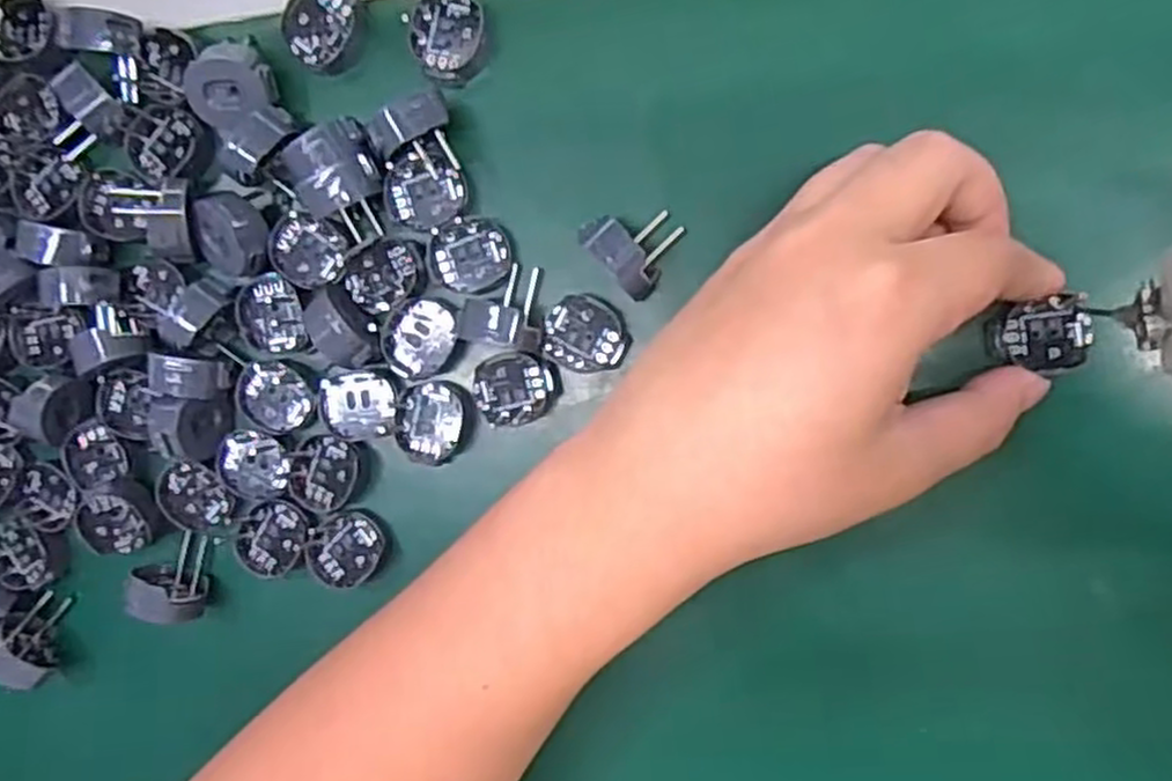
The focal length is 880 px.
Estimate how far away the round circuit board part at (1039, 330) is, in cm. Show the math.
Opposite edges: (985, 335), (1094, 335)
Actual size ~ 3.4 cm
Size in the image = 1094 - 985 = 109 px
Depth = focal length * actual size / size in the image = 880 * 3.4 / 109 = 27.4 cm
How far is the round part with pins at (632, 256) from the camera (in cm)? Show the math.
Opposite edges: (586, 224), (653, 291)
Actual size ~ 3.1 cm
Size in the image = sqrt((653 - 586)**2 + (291 - 224)**2) = 95 px
Depth = focal length * actual size / size in the image = 880 * 3.1 / 95 = 28.7 cm
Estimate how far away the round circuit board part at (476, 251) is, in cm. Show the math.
Opposite edges: (427, 256), (515, 256)
Actual size ~ 3.1 cm
Size in the image = 515 - 427 = 88 px
Depth = focal length * actual size / size in the image = 880 * 3.1 / 88 = 31.0 cm
